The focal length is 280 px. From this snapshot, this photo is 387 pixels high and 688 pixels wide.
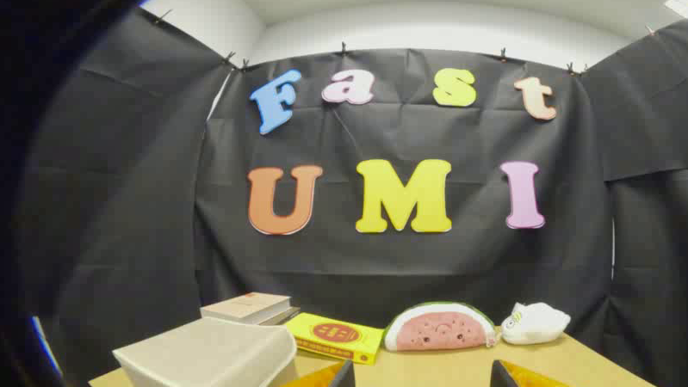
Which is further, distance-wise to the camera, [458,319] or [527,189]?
[527,189]

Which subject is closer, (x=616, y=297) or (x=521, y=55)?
(x=616, y=297)

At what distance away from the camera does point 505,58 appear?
1.099 meters

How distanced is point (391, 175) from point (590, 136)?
36.24 inches

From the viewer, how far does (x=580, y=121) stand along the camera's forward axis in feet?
2.880

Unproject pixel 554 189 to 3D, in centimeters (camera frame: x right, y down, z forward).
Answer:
(80.6, -5.3, 86.5)

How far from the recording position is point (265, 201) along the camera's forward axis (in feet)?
3.850

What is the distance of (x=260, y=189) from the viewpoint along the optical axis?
1.197 metres

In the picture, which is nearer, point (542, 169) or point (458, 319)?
point (458, 319)

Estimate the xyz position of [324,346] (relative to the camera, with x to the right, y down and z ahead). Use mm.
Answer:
(-74, 403, 569)

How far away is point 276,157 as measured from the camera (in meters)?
1.225

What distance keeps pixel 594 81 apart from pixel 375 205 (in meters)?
1.270

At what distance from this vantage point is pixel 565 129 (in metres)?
0.890

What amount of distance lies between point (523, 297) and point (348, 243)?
2.368 ft

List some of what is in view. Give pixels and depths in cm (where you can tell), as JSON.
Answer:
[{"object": "small white plush", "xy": [534, 324], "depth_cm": 49.6}, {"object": "flat yellow box", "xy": [333, 336], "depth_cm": 61.8}, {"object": "wooden table", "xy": [476, 373], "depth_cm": 42.3}, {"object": "watermelon-slice plush", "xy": [440, 326], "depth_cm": 58.3}, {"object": "off-white storage box", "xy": [209, 360]}]

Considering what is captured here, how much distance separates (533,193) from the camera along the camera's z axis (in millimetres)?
887

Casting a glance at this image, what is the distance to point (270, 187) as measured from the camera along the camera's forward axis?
1188mm

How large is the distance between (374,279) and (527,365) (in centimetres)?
64.3
